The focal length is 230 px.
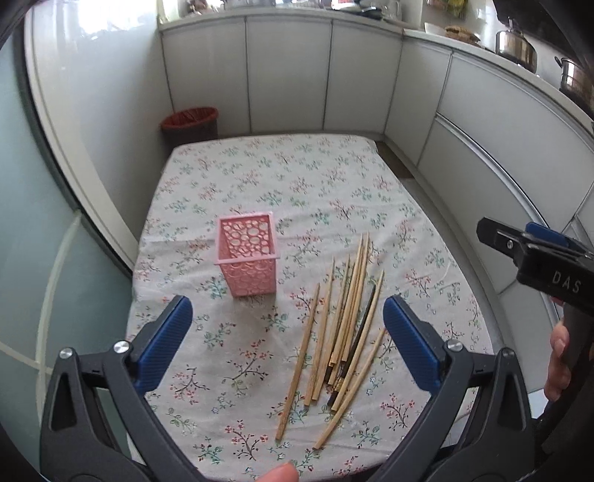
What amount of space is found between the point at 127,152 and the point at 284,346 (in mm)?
716

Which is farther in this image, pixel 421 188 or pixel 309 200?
pixel 421 188

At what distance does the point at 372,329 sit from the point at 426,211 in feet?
2.770

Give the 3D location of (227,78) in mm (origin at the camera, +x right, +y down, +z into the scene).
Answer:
(-280, -735, 876)

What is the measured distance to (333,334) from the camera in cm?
28.6

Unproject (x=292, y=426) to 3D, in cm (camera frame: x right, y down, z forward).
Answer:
(0.7, 23.7, 20.5)

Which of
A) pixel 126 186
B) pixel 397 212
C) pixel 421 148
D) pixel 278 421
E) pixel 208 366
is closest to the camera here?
pixel 278 421

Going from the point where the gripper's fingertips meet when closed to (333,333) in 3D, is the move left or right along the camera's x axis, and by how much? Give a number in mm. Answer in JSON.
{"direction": "right", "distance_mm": 64}

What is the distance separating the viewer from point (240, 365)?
259mm

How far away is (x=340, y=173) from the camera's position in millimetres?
527

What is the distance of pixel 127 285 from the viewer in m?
0.407

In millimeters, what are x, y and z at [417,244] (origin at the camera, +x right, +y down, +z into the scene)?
(252, 22, 391)

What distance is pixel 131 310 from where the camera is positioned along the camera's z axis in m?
0.291

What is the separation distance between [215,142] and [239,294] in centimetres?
47.2

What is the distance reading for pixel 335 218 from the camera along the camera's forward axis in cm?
43.4

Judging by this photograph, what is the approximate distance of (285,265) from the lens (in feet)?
1.201

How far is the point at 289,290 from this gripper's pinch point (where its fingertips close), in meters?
0.212

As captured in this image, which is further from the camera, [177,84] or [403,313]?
[177,84]

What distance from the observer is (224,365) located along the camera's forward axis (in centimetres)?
25.8

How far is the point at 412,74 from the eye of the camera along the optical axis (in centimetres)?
80.2

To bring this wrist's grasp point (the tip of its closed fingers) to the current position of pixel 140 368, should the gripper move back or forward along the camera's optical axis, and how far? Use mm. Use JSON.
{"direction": "back", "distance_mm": 74}

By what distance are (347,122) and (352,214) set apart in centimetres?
95.0

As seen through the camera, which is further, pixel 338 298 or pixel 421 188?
pixel 421 188

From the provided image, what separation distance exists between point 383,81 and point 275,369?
1333 millimetres

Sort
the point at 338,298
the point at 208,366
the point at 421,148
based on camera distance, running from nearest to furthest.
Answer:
1. the point at 208,366
2. the point at 338,298
3. the point at 421,148

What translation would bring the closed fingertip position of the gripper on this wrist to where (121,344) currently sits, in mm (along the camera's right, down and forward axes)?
(-62, 7, -69)

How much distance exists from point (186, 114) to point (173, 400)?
43.62 inches
